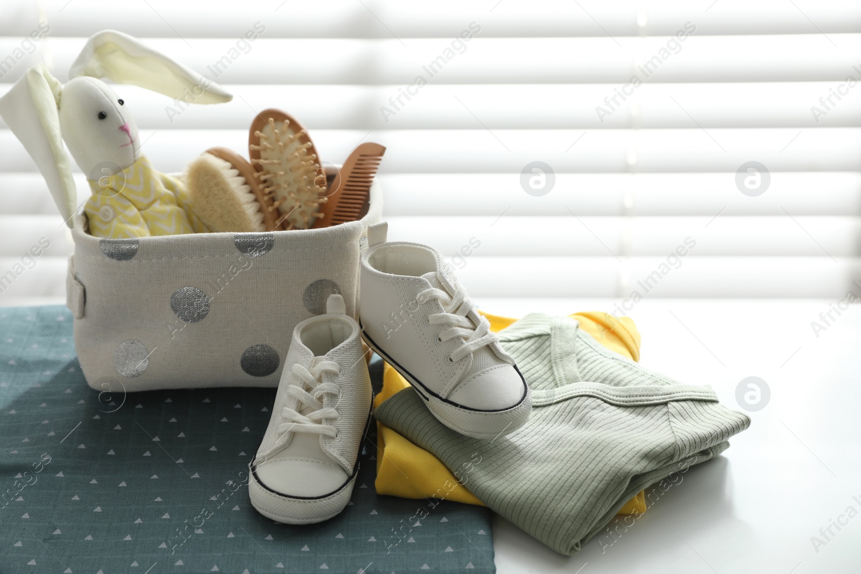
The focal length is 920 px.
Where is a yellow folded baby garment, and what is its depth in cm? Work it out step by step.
Location: (430, 472)
Endpoints: (376, 482), (637, 332)
Apparent span = sqrt((637 - 376)^2 + (482 - 332)^2) = 301 px
Physical span ≈ 14.1 cm
Distance from the camera = focal length * physical span / apparent span = 920 * 14.1 / 301 = 43.1 cm
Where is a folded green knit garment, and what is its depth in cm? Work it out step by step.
Location: (573, 434)
Endpoints: (377, 419), (749, 419)
Apparent span = 749 - 377 = 372 px
Physical span ≈ 17.9 cm
Distance from the camera = focal length * physical span / apparent span = 920 * 17.9 / 372 = 44.3 cm
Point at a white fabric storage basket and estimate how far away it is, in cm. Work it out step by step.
Location: (206, 302)
Endpoints: (74, 331), (358, 266)
Apparent span = sqrt((358 - 74)^2 + (331 - 266)^2) = 291 px
Physical span ≈ 15.3 cm
Distance from the camera = focal length * physical span / apparent span = 920 * 15.3 / 291 = 48.4 cm
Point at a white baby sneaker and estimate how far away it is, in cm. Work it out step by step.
Location: (315, 423)
Endpoints: (291, 522), (343, 300)
Apparent span = sqrt((343 - 291)^2 + (522 - 300)^2) = 228 px
Physical span ≈ 10.6 cm
Distance from the camera = focal length * physical span / apparent span = 920 * 10.6 / 228 = 42.8 cm
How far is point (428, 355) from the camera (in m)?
0.45
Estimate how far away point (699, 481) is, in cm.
44.5
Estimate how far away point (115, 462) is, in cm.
45.7
